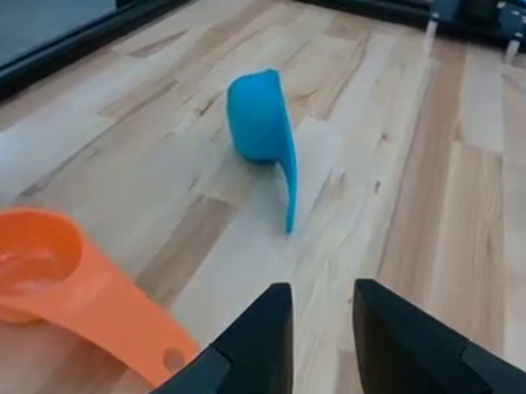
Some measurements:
Reading the image line by line, starting at the top like a page of text, which of the orange cup @ (33, 273) or the light blue cup @ (255, 98) comes earlier?
The light blue cup

If this photo were flipped left-to-right, on which side would the orange cup @ (33, 273) appear, left or right?
Right

Trimming the image upward from its lower edge, which of the light blue cup @ (255, 98) or the orange cup @ (33, 273) is the last to be trimmed off?
The light blue cup

If you scanned the image starting at its right edge, which would you reach last, the orange cup @ (33, 273) or the light blue cup @ (255, 98)?
The orange cup

